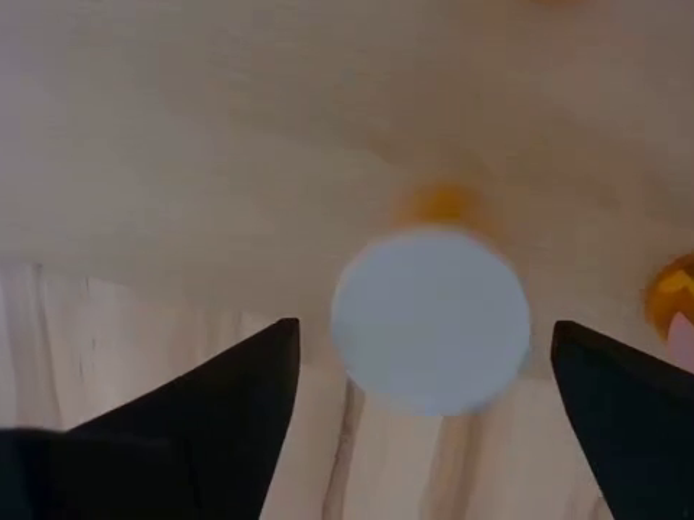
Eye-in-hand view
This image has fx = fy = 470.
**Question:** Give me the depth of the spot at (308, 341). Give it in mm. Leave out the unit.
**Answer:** 243

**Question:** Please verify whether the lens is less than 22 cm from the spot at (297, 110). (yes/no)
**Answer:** yes

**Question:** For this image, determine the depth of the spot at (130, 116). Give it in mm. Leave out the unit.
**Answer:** 172

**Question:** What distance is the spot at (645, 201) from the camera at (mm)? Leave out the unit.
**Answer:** 143

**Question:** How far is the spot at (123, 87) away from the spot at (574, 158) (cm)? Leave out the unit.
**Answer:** 15.4

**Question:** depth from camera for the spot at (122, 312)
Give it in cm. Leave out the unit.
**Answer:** 26.2

